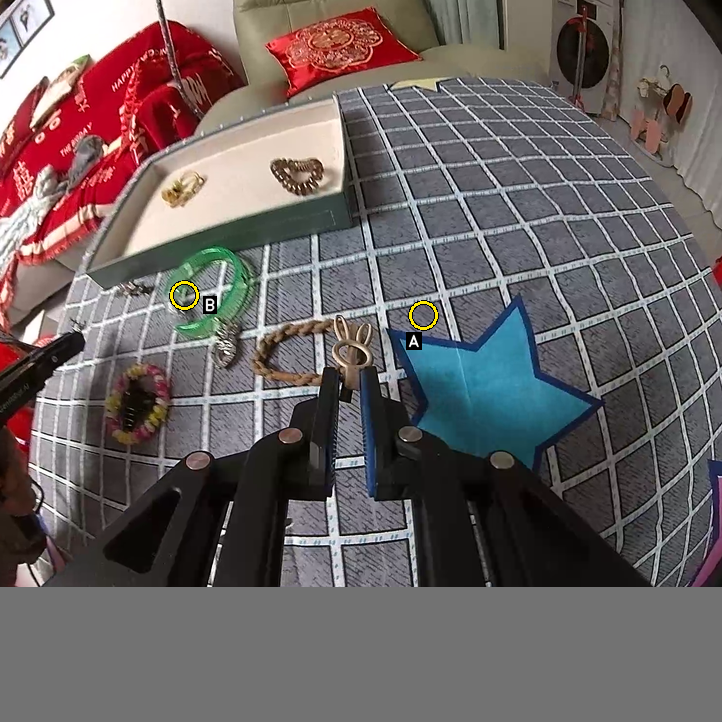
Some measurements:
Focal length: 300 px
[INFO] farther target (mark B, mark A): mark B
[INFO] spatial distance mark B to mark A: 18.5 centimeters
